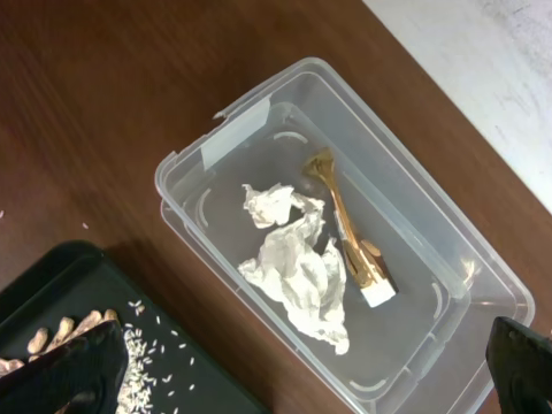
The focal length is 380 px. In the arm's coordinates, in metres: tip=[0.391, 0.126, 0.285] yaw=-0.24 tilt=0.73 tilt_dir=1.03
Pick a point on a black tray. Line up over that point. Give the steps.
Black tray: pixel (73, 283)
Spot straight below the gripper: (231, 307)
Gap right in the picture: about -0.142 m
Gap up in the picture: about 0.019 m
Picture right, in the arm's axes = (cos(yaw), sin(yaw)) = (cos(-0.24), sin(-0.24)) = (0.971, -0.238)
Picture up, in the arm's axes = (-sin(yaw), cos(yaw)) = (0.238, 0.971)
Move = gap right * picture right + gap up * picture up = -0.142 * (0.971, -0.238) + 0.019 * (0.238, 0.971) = (-0.133, 0.052) m
Goal = tip + move = (0.391, 0.126) + (-0.133, 0.052) = (0.258, 0.178) m
Distance to move = sqrt((-0.133)^2 + 0.052^2) = 0.143 m
Lined up before the move (within 0.02 m)? 0.143 >= 0.02, so no
